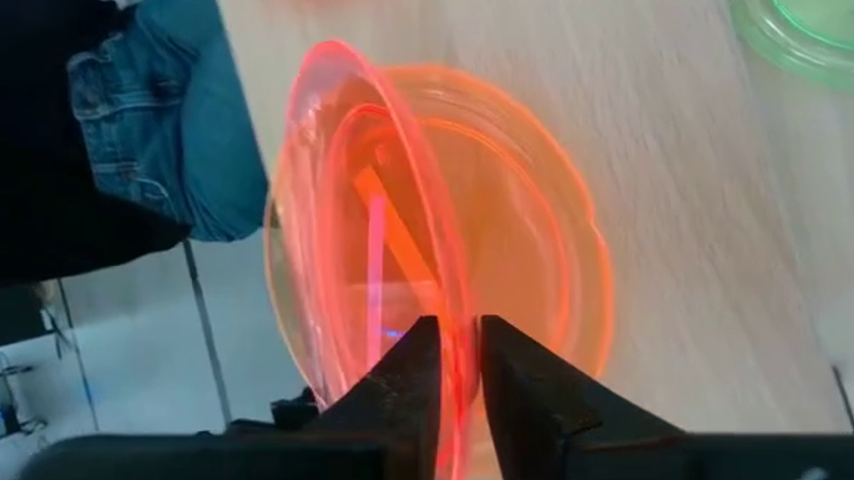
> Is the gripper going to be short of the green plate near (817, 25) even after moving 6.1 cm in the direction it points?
Yes.
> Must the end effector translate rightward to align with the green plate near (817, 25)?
Yes.
